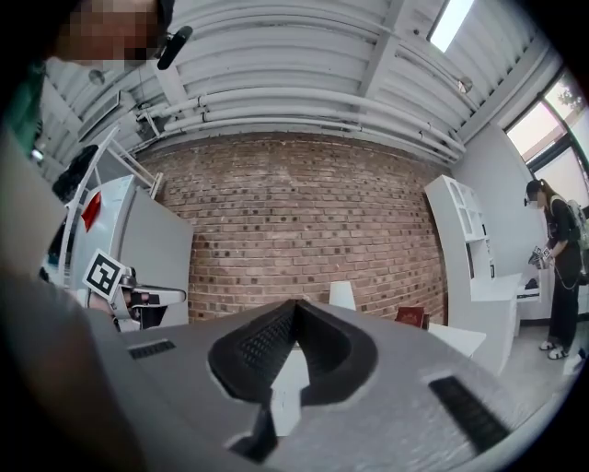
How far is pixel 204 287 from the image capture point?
778 mm

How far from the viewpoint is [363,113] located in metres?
1.054

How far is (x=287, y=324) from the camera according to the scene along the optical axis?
0.300 ft

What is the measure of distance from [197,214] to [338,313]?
1.164 metres

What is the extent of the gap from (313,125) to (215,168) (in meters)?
1.112

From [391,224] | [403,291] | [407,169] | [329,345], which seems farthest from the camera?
[407,169]

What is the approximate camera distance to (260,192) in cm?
100.9

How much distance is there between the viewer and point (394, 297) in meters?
0.856

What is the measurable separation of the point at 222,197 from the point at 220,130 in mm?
865

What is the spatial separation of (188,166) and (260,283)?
1.259 m

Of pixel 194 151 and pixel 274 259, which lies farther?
pixel 194 151

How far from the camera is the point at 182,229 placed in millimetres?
685

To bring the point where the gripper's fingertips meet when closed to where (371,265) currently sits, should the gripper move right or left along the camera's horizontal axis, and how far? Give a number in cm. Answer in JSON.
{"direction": "right", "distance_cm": 53.3}

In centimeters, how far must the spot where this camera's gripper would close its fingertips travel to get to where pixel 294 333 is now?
3.1

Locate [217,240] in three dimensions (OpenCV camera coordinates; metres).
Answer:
(-0.553, 0.055, 0.877)

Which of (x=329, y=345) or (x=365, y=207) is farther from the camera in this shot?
(x=365, y=207)

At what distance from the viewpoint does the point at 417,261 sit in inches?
37.44

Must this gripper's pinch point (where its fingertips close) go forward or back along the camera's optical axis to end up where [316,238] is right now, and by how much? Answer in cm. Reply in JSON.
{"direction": "forward", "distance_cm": 83.3}

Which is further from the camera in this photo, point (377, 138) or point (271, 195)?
point (377, 138)

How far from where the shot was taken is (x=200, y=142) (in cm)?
113.9

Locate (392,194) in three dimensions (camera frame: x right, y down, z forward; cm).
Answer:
(87.8, -35.3, 112.1)

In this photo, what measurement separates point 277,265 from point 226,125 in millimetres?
1450

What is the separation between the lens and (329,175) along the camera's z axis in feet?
3.630

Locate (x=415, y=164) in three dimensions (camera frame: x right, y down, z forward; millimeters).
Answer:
(1461, -839, 1316)

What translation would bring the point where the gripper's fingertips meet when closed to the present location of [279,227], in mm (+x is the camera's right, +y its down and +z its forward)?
(-120, -86, 835)

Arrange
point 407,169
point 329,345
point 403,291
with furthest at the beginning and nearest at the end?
point 407,169 → point 403,291 → point 329,345

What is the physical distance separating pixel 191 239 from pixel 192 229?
0.068 metres
